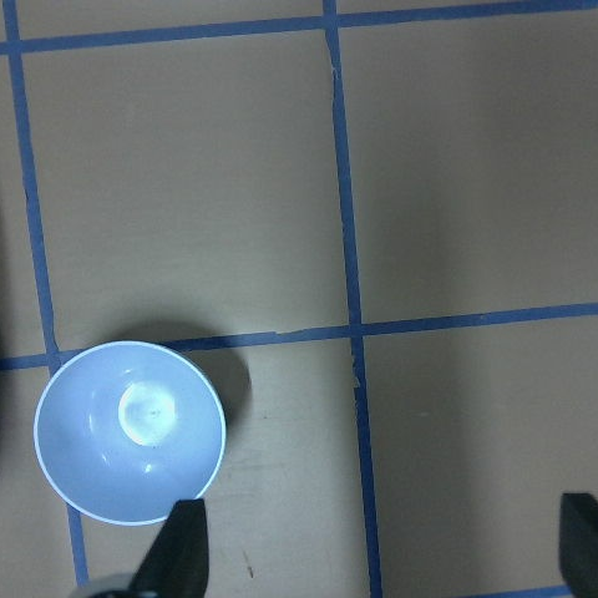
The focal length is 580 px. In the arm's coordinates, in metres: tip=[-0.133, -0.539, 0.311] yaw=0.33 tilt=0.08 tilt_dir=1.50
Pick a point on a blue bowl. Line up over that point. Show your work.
Blue bowl: at (130, 426)
Going straight down, the gripper lands at: (341, 358)
Error right in the picture ≈ -0.173 m
Error up in the picture ≈ -0.053 m
Picture right, in the arm's axes = (cos(yaw), sin(yaw)) = (cos(0.33), sin(0.33)) = (0.946, 0.324)
Picture up, in the arm's axes = (-sin(yaw), cos(yaw)) = (-0.324, 0.946)
Move = error right × picture right + error up × picture up = -0.173 × (0.946, 0.324) + (-0.053) × (-0.324, 0.946) = (-0.146, -0.106) m
Goal = tip + move = (-0.133, -0.539) + (-0.146, -0.106) = (-0.279, -0.645) m
Length of the move = √((-0.146)² + (-0.106)²) = 0.180 m
Lined up already (within 0.02 m)? 0.180 ≥ 0.02, so no
